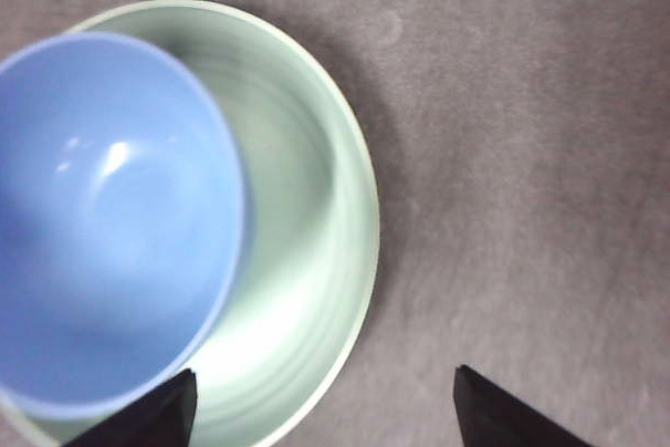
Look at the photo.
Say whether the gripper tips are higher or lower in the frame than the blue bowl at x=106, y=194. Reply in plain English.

The gripper tips are lower in the frame.

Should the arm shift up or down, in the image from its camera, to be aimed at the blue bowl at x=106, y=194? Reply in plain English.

To line up on the blue bowl, the camera view shows the gripper should go up.

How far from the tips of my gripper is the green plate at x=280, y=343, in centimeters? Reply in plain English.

The distance from the fingertips to the green plate is 10.1 cm.

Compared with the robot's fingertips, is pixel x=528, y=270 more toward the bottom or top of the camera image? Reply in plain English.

Pixel x=528, y=270 is nearer the top of the camera image than the robot's fingertips.

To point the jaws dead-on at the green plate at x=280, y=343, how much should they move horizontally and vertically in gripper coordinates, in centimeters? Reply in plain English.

The in-plane displacement from the gripper axis to the green plate at x=280, y=343 amounts to 2.1 cm left and 4.1 cm down.

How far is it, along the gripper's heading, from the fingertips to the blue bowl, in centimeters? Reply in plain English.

In the pointing direction, the distance still to close between the jaws and the blue bowl is 13.5 cm.

